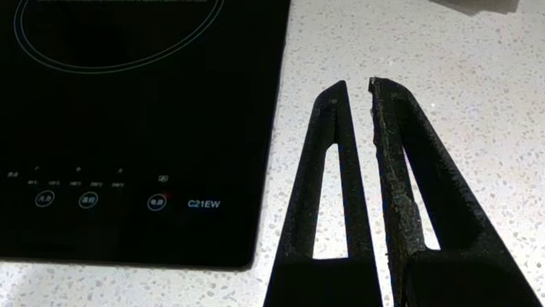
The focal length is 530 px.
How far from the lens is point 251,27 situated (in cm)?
46.0

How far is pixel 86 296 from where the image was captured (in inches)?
13.42

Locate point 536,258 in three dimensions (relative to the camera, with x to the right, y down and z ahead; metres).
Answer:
(0.165, 0.066, 0.321)

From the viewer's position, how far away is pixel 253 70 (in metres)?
0.430

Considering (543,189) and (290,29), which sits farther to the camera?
(290,29)

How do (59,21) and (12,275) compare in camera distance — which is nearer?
(12,275)

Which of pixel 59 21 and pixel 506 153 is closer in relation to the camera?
pixel 506 153

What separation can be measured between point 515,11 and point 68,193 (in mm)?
392

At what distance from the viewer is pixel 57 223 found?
0.367 m

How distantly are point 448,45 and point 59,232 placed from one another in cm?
32.5

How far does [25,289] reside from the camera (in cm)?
34.9

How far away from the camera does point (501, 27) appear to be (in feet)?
1.432

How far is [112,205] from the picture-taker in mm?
370

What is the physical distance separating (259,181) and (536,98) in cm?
22.3

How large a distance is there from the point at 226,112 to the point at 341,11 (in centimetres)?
14.9

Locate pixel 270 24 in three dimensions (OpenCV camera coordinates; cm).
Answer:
(-0.1, -11.4, 45.9)

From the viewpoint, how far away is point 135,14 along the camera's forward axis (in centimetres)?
48.4

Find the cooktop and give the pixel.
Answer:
(70, 76)
